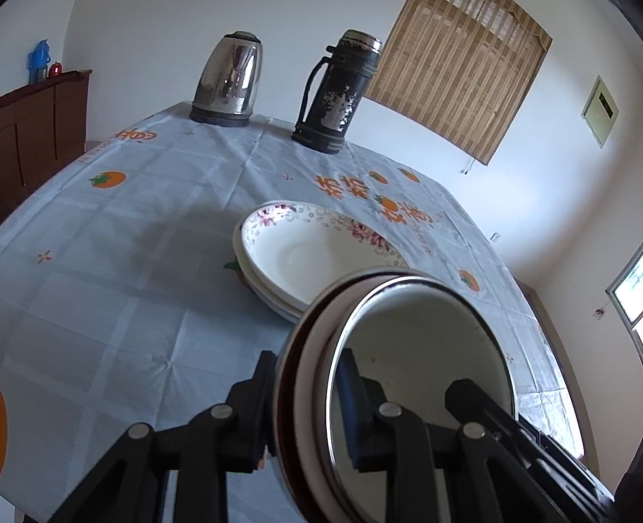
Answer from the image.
> What is the depth value of the steel kettle seen at (x=230, y=79)? Answer in a sentence.
That's 528 millimeters.
> The table seen at (x=87, y=259) and the surface at (x=455, y=195): which is further from the camera? Tell me briefly.
the surface at (x=455, y=195)
> Distance of the black thermos seen at (x=337, y=91) from the lens? Tell me briefly.
Somewhere near 564 millimeters.
